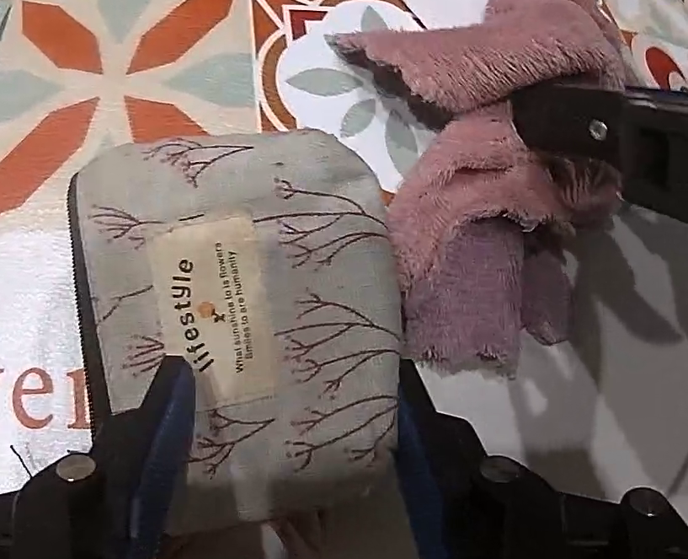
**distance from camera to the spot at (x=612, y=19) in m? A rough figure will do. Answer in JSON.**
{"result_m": 0.21}

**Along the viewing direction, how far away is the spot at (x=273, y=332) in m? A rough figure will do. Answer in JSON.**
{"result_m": 0.11}

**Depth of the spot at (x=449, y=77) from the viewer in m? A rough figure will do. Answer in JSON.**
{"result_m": 0.14}

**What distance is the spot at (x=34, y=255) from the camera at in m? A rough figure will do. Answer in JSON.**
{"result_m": 0.13}

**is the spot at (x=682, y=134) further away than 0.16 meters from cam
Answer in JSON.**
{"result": false}

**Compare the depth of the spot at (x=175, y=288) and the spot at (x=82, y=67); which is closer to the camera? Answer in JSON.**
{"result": "spot at (x=175, y=288)"}

